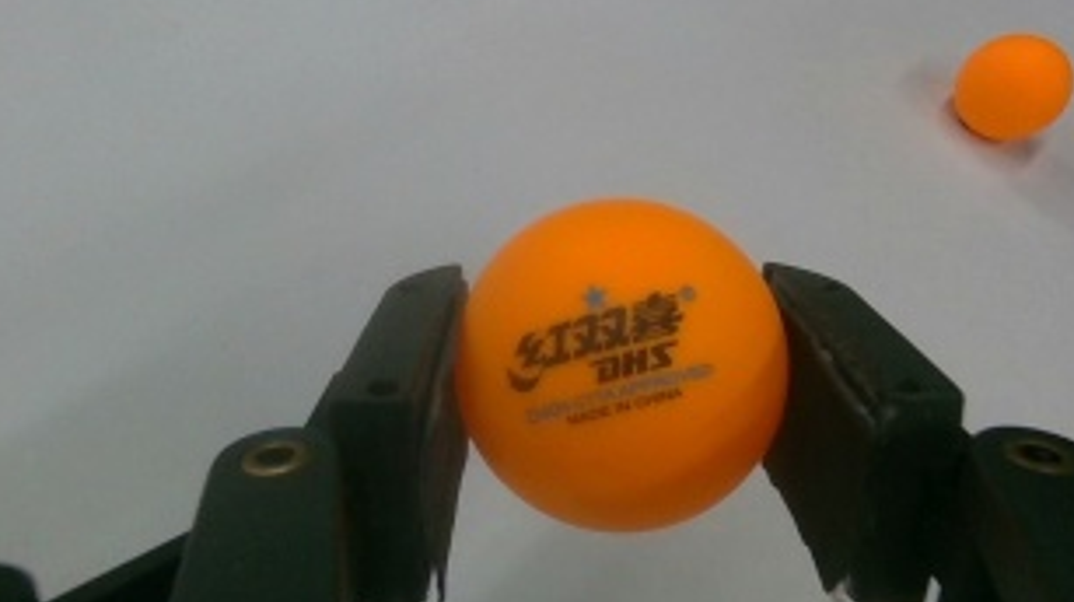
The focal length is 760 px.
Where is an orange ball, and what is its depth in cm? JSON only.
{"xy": [1016, 82], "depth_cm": 28.1}
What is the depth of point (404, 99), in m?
0.251
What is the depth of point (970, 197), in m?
0.282
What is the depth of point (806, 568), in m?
0.188
